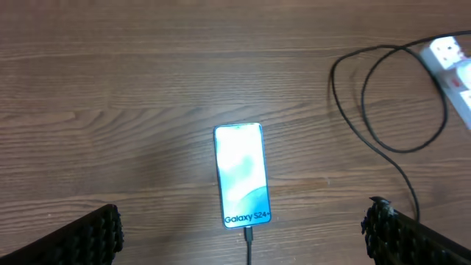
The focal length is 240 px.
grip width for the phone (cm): 8
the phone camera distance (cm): 38
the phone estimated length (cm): 16
